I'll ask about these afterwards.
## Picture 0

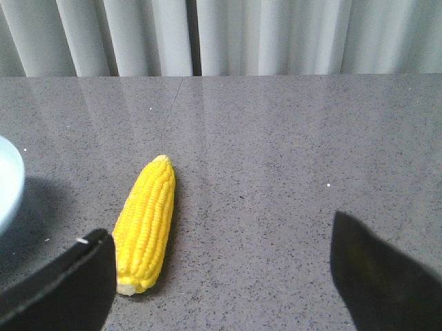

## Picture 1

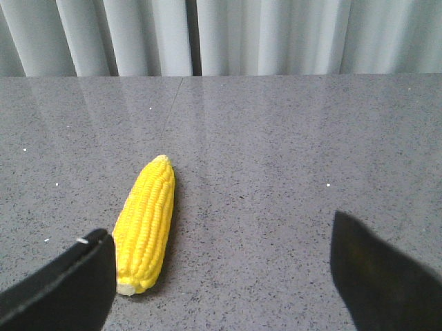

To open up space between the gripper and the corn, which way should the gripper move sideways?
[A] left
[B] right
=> B
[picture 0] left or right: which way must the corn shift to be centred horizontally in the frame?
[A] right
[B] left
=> A
